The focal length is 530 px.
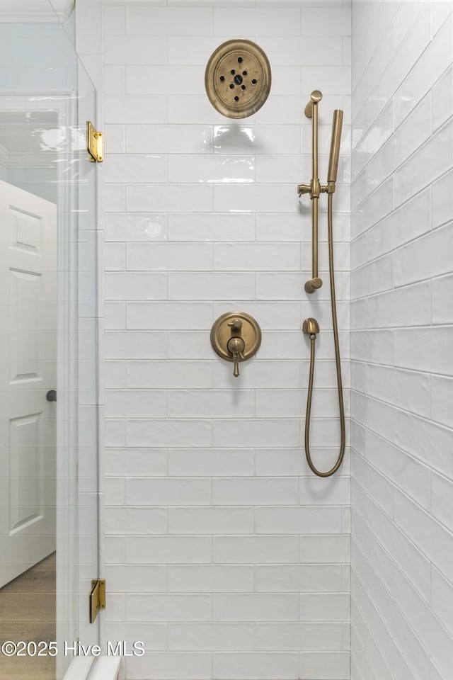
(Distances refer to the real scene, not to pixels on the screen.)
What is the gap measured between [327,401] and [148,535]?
72 centimetres

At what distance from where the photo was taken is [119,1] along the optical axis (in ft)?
5.52

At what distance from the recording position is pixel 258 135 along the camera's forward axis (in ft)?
5.54

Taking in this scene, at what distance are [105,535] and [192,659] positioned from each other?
485 mm

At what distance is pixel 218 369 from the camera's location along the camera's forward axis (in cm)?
170

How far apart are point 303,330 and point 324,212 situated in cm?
39

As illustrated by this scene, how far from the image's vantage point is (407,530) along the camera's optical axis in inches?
45.9

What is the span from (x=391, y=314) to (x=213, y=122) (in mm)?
871

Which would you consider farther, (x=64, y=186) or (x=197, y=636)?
(x=197, y=636)

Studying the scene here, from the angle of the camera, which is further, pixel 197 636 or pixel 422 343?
pixel 197 636

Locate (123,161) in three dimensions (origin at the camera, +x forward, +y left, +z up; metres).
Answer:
(1.70, 0.33, 0.58)

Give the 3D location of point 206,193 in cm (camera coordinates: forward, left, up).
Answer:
(169, 6, 47)

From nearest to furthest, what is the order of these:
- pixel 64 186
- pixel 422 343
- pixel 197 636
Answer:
pixel 422 343 < pixel 64 186 < pixel 197 636

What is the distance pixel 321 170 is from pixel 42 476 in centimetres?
122

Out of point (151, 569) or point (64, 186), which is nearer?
point (64, 186)

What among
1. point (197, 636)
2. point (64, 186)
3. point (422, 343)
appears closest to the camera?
point (422, 343)

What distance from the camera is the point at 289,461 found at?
1.70m

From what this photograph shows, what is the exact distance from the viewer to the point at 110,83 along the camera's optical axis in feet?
5.55

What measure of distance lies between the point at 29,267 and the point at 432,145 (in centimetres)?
87

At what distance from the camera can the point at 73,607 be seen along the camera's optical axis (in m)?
1.46

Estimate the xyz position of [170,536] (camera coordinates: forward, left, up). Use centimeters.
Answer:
(169, 18, -63)

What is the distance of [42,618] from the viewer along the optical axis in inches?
48.9

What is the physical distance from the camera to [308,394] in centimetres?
163
